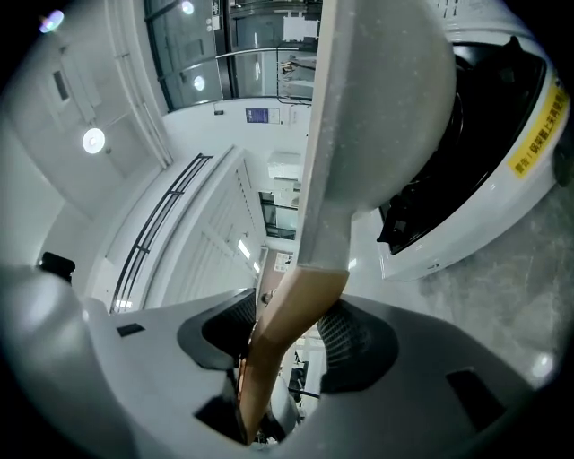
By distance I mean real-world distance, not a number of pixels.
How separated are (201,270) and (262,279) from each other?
3364mm

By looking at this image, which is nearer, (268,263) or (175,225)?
(175,225)

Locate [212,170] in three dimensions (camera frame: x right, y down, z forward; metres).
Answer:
(-1.389, -1.030, 2.206)

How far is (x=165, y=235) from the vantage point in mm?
1468

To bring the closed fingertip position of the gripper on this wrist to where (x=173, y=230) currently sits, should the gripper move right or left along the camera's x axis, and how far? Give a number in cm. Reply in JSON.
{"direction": "left", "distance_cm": 160.7}

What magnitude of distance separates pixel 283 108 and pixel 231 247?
134.26 inches

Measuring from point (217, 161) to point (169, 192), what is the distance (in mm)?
1228

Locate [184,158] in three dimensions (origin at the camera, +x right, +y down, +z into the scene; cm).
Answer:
(-290.5, -192.7, 302.7)

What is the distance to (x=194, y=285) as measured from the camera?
6.961ft

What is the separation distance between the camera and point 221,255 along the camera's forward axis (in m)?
3.11

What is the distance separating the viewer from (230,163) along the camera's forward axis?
2407mm

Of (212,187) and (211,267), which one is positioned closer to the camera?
(212,187)

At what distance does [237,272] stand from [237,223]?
1.72 meters

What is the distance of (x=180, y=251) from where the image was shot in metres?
1.48

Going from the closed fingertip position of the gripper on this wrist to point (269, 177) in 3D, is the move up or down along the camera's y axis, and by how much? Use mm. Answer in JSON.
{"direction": "up", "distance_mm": 1327}

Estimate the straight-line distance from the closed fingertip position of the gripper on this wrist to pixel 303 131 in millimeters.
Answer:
2859

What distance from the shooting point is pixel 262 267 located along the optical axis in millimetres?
5599

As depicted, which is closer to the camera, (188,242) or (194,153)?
(188,242)

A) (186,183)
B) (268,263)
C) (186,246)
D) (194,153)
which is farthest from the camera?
(268,263)

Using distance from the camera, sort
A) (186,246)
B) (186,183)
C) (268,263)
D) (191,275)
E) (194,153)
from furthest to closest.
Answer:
(268,263)
(194,153)
(186,183)
(191,275)
(186,246)

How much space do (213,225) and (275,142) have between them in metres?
2.15

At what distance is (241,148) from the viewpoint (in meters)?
2.70

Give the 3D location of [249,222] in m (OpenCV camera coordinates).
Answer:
(-1.392, -0.140, 4.884)

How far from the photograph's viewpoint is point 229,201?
311.6 cm

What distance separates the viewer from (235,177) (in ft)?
10.44

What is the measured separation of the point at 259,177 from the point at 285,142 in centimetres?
125.3

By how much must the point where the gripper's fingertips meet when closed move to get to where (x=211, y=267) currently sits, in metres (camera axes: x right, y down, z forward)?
(-1.680, 0.857, 2.591)
